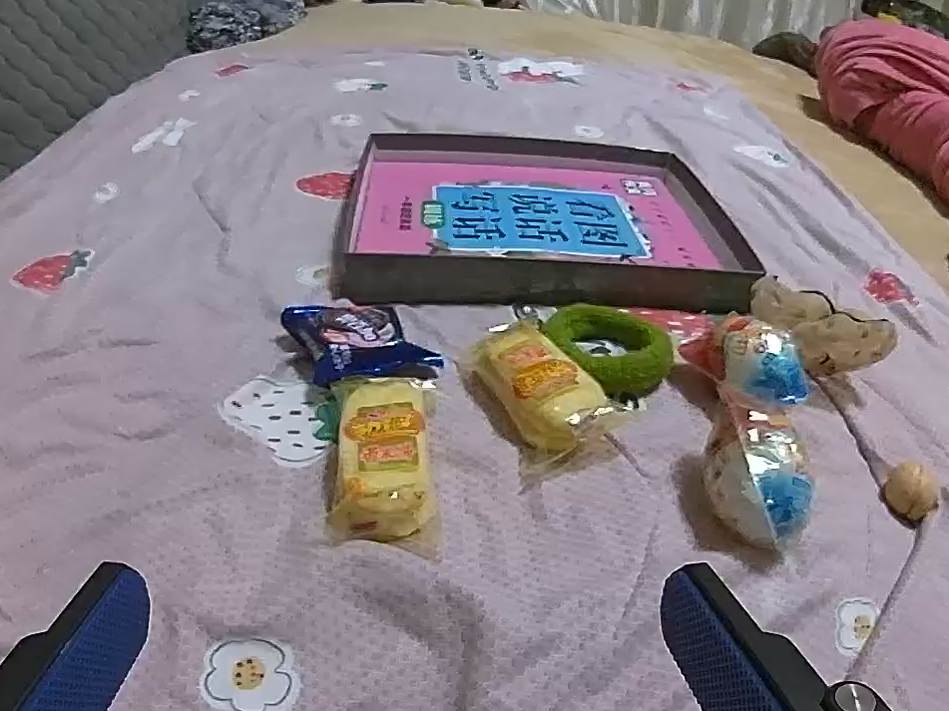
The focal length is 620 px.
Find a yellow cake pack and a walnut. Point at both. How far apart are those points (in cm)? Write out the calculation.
Yellow cake pack: pixel (381, 471), depth ≈ 26.2 cm
Walnut: pixel (910, 491), depth ≈ 25.1 cm
Difference across the image ≈ 28.5 cm
Depth difference = 26.2 - 25.1 = 1.1 cm
Total distance = √(difference across the image² + depth difference²) = √(28.5² + 1.1²) = 28.5 cm
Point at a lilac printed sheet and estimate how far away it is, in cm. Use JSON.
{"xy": [122, 326], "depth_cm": 36.6}
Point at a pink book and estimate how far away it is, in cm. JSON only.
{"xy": [521, 221], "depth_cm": 48.5}
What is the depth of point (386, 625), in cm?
22.3
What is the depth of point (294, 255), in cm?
44.1
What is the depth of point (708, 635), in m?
0.091
